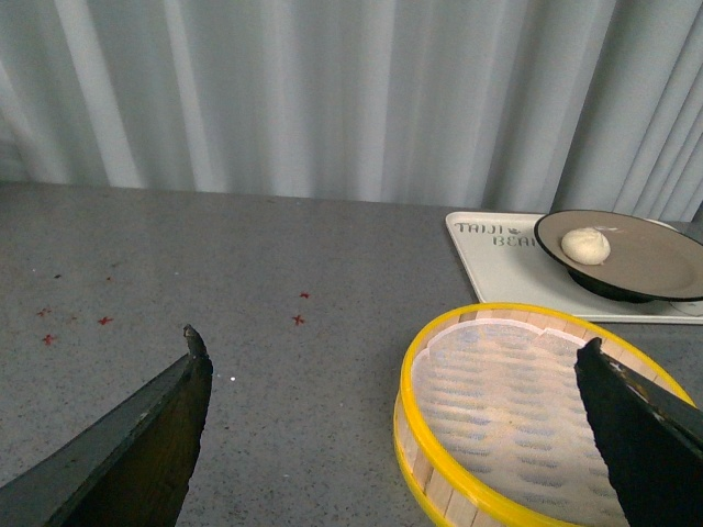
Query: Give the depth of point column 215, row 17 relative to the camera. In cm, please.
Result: 63.2 cm
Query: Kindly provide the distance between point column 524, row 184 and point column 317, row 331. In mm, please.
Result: 470 mm
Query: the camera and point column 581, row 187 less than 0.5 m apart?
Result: No
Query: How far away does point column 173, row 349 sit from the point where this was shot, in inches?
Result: 17.2 in
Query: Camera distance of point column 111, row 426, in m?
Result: 0.071 m
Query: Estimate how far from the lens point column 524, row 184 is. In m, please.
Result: 0.737 m
